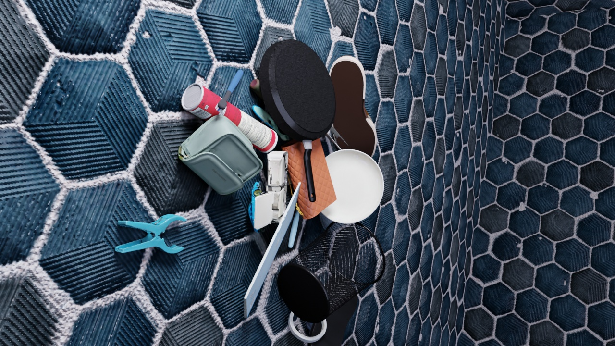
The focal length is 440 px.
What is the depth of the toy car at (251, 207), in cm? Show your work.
Opposite edges: (259, 182), (251, 223)
True size across the view ≈ 8.7 cm
Apparent size = sqrt((259 - 251)^2 + (223 - 182)^2) = 42 px
Depth = focal length * true size / apparent size = 440 * 8.7 / 42 = 91.1 cm
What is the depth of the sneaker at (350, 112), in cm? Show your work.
Opposite edges: (350, 55), (370, 156)
True size across the view ≈ 27.5 cm
Apparent size = sqrt((370 - 350)^2 + (156 - 55)^2) = 103 px
Depth = focal length * true size / apparent size = 440 * 27.5 / 103 = 117.5 cm
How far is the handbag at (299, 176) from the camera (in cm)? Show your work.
Opposite edges: (298, 141), (318, 213)
True size across the view ≈ 17.3 cm
Apparent size = sqrt((318 - 298)^2 + (213 - 141)^2) = 75 px
Depth = focal length * true size / apparent size = 440 * 17.3 / 75 = 101.5 cm
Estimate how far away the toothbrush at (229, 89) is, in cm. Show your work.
Opposite edges: (242, 70), (218, 111)
True size across the view ≈ 8.6 cm
Apparent size = sqrt((242 - 218)^2 + (111 - 70)^2) = 48 px
Depth = focal length * true size / apparent size = 440 * 8.6 / 48 = 78.8 cm
